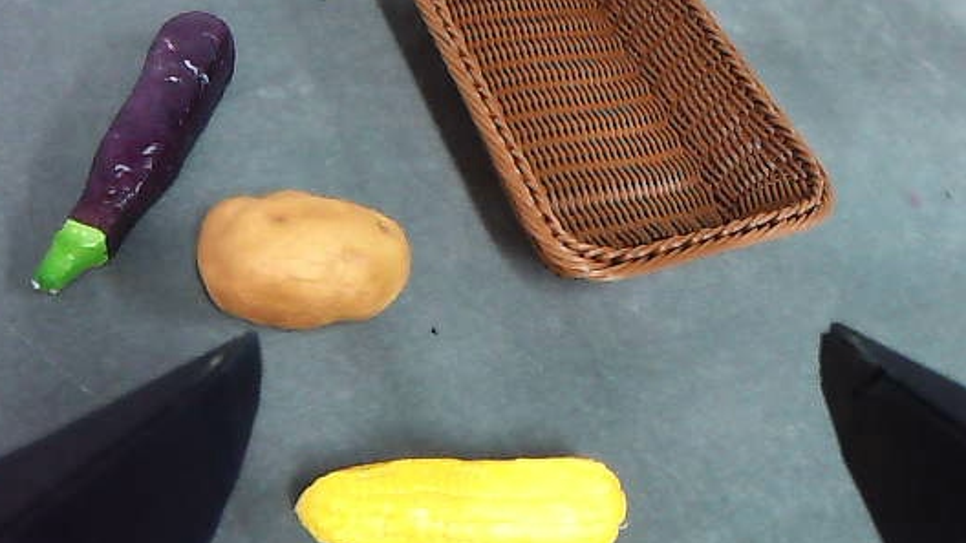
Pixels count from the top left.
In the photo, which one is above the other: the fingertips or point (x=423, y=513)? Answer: the fingertips
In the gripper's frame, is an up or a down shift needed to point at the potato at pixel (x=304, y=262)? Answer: down
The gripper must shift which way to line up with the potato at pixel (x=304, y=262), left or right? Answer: left
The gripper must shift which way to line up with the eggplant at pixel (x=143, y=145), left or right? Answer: left
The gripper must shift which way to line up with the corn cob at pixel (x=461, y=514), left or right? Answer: left
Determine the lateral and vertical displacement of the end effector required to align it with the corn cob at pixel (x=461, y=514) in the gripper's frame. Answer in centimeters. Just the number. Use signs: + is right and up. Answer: -3.2, -16.2
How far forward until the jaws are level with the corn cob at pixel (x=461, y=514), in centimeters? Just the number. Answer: 14.5
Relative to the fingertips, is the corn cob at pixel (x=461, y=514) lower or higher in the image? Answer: lower
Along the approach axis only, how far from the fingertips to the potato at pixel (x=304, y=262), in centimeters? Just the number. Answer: 20.6
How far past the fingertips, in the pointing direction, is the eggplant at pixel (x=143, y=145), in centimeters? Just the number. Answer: 25.2
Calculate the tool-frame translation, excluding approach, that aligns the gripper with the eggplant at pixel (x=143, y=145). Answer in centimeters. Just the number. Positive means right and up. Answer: -18.4, -4.4
